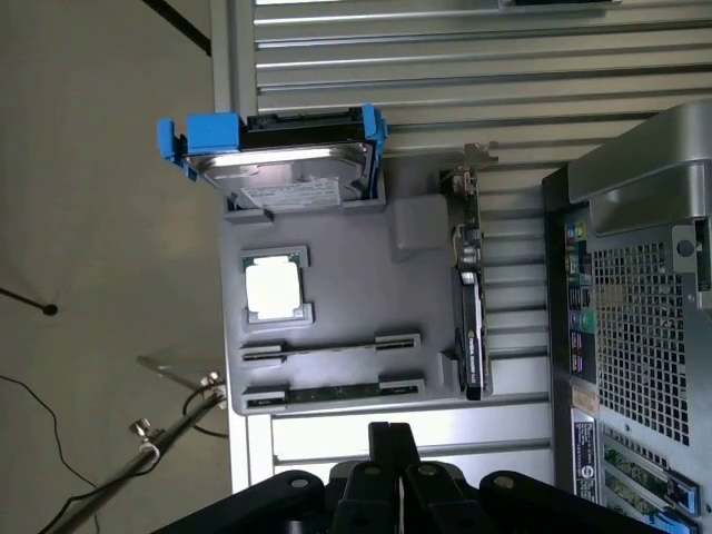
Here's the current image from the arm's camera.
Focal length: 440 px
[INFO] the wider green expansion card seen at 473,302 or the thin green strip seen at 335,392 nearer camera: the wider green expansion card
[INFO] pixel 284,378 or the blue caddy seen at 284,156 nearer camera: the blue caddy seen at 284,156
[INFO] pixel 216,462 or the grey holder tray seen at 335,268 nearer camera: the grey holder tray seen at 335,268
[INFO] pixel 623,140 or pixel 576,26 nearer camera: pixel 623,140
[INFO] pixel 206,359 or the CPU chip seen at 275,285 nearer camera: the CPU chip seen at 275,285
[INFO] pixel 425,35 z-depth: 38.5 cm
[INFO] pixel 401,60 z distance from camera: 38.4 cm
